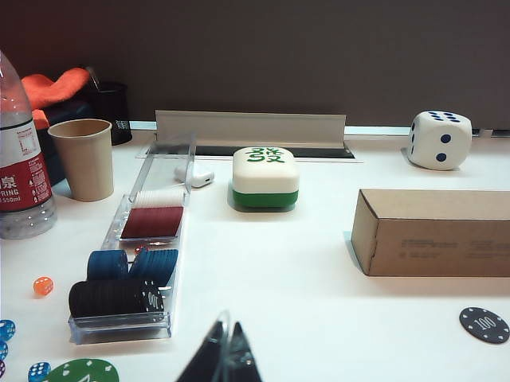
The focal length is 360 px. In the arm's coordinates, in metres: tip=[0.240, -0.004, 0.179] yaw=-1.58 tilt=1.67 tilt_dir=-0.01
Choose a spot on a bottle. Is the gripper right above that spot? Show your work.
Bottle: pixel (23, 158)
Spot straight below the gripper: below the image
Gap right in the image: about -0.240 m
Gap up in the image: about 0.283 m
Image right, in the arm's axes = (cos(yaw), sin(yaw)) = (cos(-1.58), sin(-1.58)) = (-0.009, -1.000)
Image up, in the arm's axes = (-sin(yaw), cos(yaw)) = (1.000, -0.009)
Move = gap right * image right + gap up * image up = -0.240 * (-0.009, -1.000) + 0.283 * (1.000, -0.009) = (0.285, 0.237) m
New position = tip + move = (0.240, -0.004) + (0.285, 0.237) = (0.525, 0.233) m
Distance to move = sqrt(0.285^2 + 0.237^2) = 0.371 m
Lined up (within 0.02 m)? 0.371 >= 0.02, so no
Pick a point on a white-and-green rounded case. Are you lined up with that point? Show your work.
White-and-green rounded case: pixel (265, 177)
Spot straight below the gripper: below the image
Gap right in the image: about 0.010 m
Gap up in the image: about 0.346 m
Image right, in the arm's axes = (cos(yaw), sin(yaw)) = (cos(-1.58), sin(-1.58)) = (-0.009, -1.000)
Image up, in the arm's axes = (-sin(yaw), cos(yaw)) = (1.000, -0.009)
Move = gap right * image right + gap up * image up = 0.010 * (-0.009, -1.000) + 0.346 * (1.000, -0.009) = (0.346, -0.013) m
New position = tip + move = (0.240, -0.004) + (0.346, -0.013) = (0.586, -0.017) m
Distance to move = sqrt(0.346^2 + (-0.013)^2) = 0.346 m
Lined up (within 0.02 m)? 0.346 >= 0.02, so no
